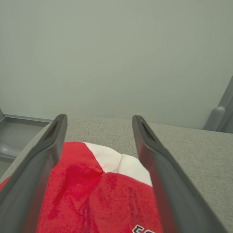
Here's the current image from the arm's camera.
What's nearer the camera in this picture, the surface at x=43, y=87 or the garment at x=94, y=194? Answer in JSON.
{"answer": "garment at x=94, y=194"}

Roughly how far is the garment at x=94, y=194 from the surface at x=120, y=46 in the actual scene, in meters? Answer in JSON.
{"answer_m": 0.443}

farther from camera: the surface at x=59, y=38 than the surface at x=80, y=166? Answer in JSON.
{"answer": true}

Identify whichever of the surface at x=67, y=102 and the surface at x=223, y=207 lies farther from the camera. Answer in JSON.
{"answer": "surface at x=67, y=102"}

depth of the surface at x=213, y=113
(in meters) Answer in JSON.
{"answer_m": 0.595}

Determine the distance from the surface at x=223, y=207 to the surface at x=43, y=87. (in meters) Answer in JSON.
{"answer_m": 0.656}

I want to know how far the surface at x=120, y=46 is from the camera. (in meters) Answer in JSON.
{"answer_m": 0.492}

